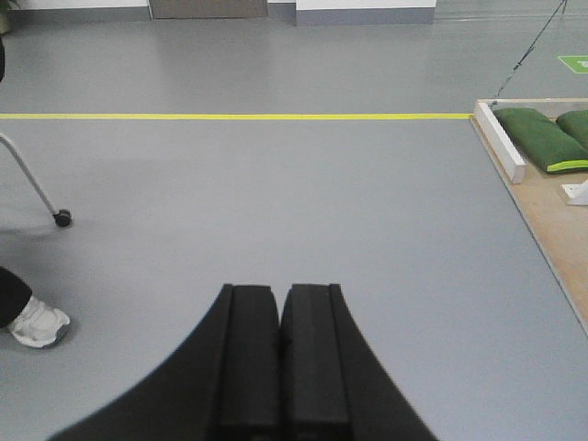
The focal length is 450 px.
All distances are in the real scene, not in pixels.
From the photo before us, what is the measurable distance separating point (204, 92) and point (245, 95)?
0.23 metres

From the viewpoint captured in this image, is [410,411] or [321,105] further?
[321,105]

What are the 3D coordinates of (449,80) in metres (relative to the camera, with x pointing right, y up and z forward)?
(0.863, 0.612, 2.384)

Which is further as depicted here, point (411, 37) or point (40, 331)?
point (411, 37)

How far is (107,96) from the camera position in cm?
245.6

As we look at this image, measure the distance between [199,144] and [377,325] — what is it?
1156 millimetres

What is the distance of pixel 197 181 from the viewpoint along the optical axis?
1740 millimetres

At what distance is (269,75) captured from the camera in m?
2.58

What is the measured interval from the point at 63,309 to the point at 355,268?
82.5cm

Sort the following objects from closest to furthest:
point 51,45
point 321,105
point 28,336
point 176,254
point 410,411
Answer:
1. point 410,411
2. point 28,336
3. point 176,254
4. point 321,105
5. point 51,45

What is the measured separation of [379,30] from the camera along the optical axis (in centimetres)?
310.3

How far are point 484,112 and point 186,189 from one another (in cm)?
124.5

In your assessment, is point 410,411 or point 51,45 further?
point 51,45

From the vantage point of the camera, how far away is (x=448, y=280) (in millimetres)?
1270

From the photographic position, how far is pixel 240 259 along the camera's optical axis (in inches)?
54.31

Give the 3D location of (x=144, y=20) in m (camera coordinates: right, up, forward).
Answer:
(-1.124, 1.432, 3.700)

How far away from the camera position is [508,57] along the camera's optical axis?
258.5 cm

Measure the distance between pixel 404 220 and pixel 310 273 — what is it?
1.286 ft

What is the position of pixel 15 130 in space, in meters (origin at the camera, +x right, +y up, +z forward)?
(-1.288, 0.325, 2.196)

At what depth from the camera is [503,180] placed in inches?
64.06

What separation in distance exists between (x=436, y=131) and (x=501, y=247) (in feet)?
2.36

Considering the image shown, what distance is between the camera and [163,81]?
2.61m

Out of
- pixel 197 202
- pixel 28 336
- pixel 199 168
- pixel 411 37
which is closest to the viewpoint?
pixel 28 336
